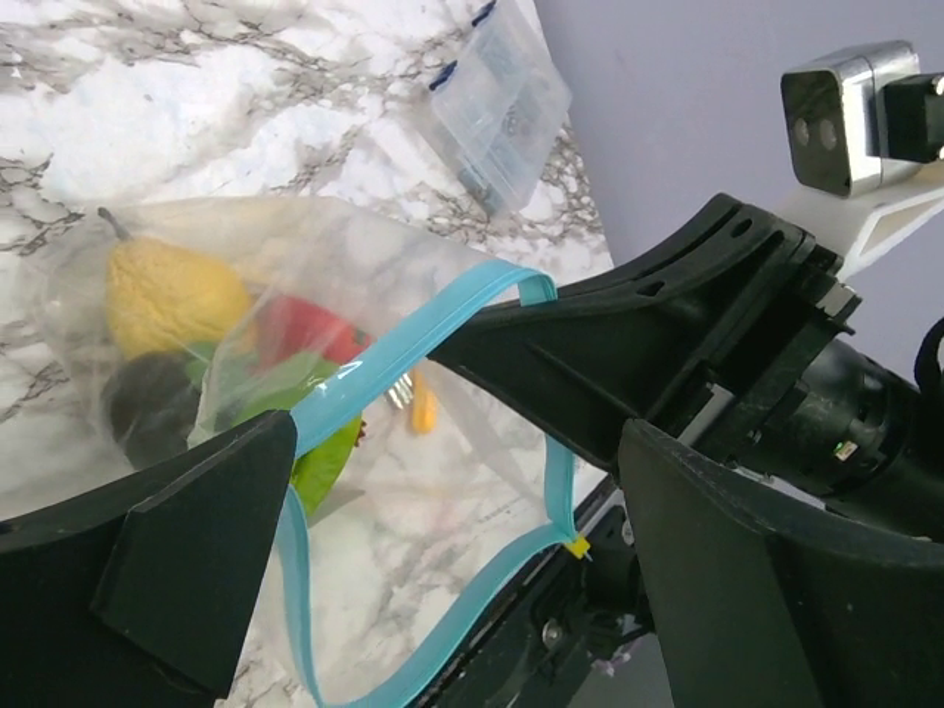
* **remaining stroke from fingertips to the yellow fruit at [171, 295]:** 13 cm
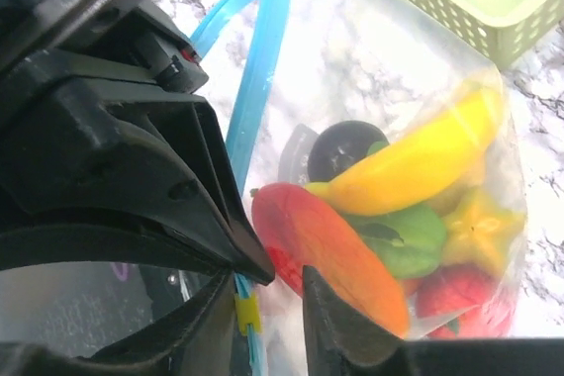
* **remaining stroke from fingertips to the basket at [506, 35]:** 19 cm
